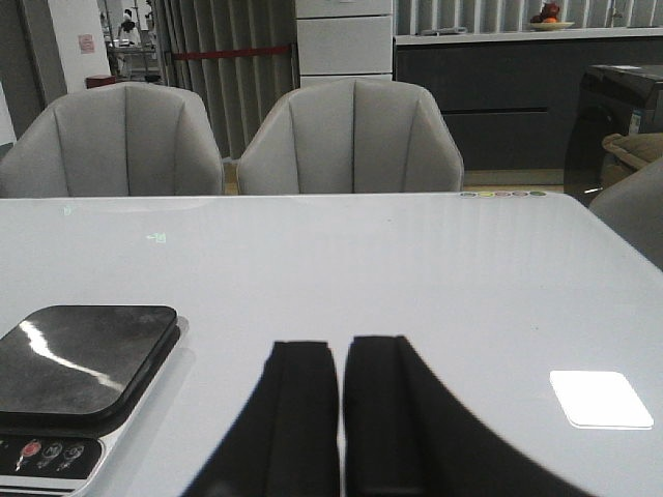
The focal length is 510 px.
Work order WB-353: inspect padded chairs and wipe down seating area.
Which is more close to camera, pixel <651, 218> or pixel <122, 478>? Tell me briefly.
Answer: Pixel <122, 478> is nearer.
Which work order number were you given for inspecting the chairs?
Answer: The work order number is WB-353.
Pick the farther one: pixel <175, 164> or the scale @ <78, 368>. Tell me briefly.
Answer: Pixel <175, 164> is deeper.
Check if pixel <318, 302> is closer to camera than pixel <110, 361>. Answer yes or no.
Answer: No
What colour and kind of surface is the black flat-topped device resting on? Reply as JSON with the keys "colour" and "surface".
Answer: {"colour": "white", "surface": "table"}
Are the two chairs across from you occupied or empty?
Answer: Both empty
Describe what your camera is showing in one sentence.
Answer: Two dark gripper fingers reach over a mostly clear white table with a black flat-topped device on the left, a white square on the right, and grey padded chairs and cabinets behind.
